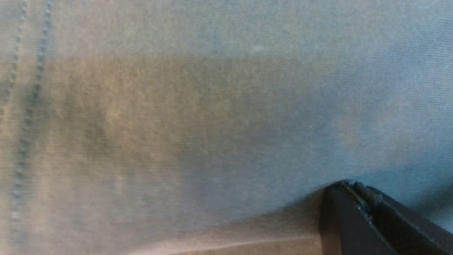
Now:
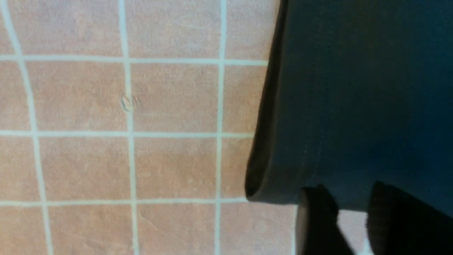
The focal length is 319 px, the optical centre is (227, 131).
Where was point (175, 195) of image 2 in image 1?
out of view
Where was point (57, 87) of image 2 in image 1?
out of view
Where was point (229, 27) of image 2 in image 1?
out of view
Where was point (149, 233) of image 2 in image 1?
out of view
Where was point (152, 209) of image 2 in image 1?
out of view
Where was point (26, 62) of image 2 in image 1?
out of view
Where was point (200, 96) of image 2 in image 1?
out of view
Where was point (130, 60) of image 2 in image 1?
out of view
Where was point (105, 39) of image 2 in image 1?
out of view
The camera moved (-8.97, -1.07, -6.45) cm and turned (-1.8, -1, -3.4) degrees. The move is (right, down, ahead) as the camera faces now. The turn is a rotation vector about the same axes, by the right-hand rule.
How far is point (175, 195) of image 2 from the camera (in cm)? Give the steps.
Same point in image 1: out of view, so can't triangulate
Depth ~ 18.4 cm
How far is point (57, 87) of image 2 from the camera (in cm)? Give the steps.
Same point in image 1: out of view, so can't triangulate
Depth ~ 15.9 cm
